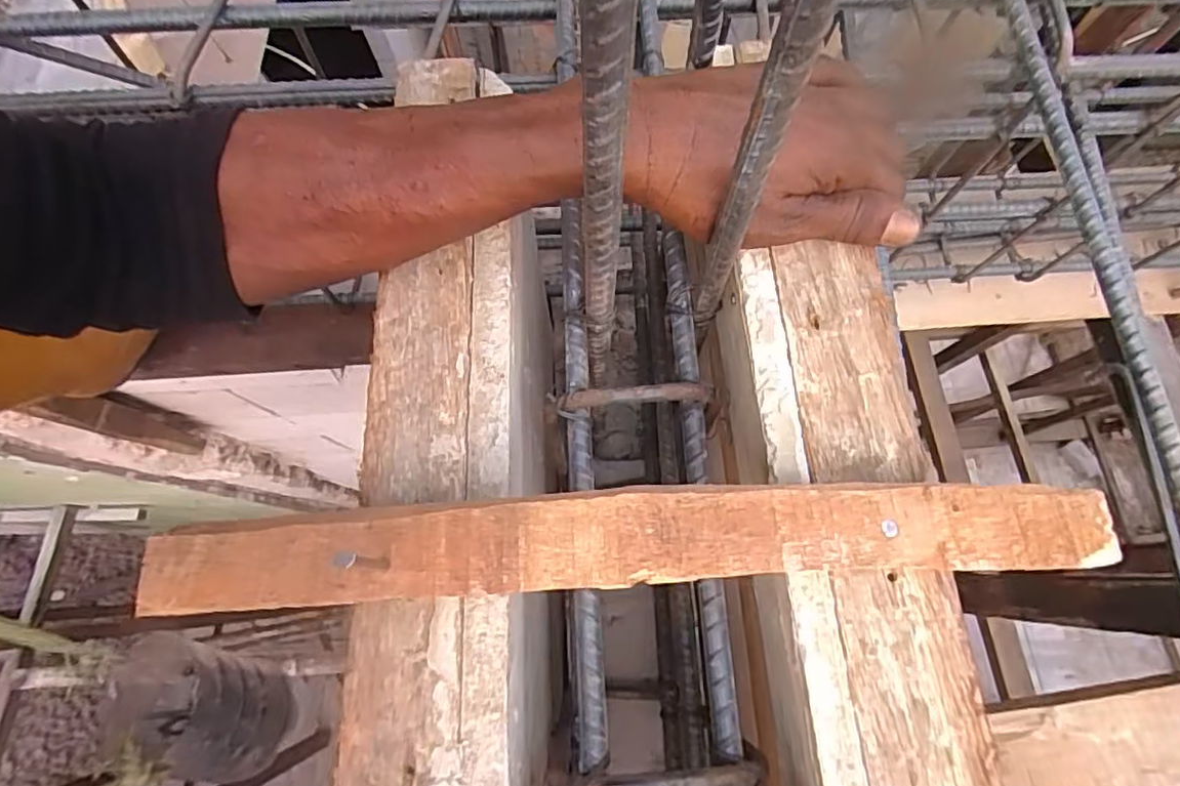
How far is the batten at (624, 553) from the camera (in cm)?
21.6
